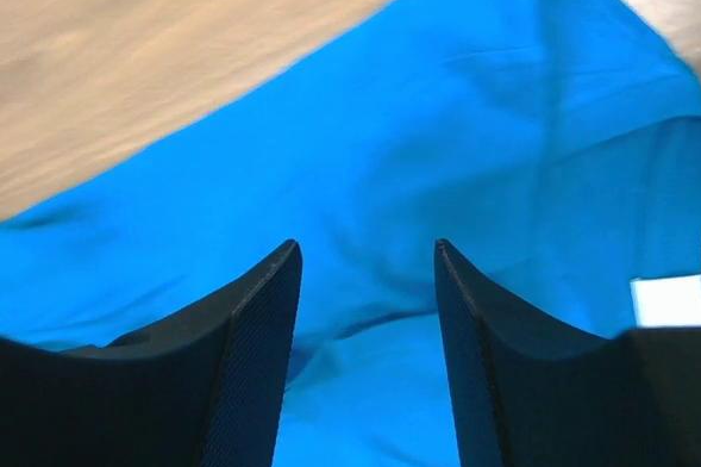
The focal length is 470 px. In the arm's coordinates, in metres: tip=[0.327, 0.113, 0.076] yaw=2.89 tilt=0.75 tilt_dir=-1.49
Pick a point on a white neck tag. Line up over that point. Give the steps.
White neck tag: pixel (675, 300)
Going straight down, the gripper lands at: (411, 211)
Error right in the image ≈ 0.107 m
Error up in the image ≈ -0.030 m
Image right, in the arm's axes = (cos(yaw), sin(yaw)) = (cos(2.89), sin(2.89)) = (-0.969, 0.249)
Image up, in the arm's axes = (-sin(yaw), cos(yaw)) = (-0.249, -0.969)
Move = error right · image right + error up · image up = 0.107 · (-0.969, 0.249) + (-0.030) · (-0.249, -0.969) = (-0.096, 0.056) m
Goal = tip + move = (0.327, 0.113) + (-0.096, 0.056) = (0.231, 0.169) m
Length of the move = √((-0.096)² + 0.056²) = 0.111 m
Lined up before the move (within 0.02 m)? 0.111 ≥ 0.02, so no
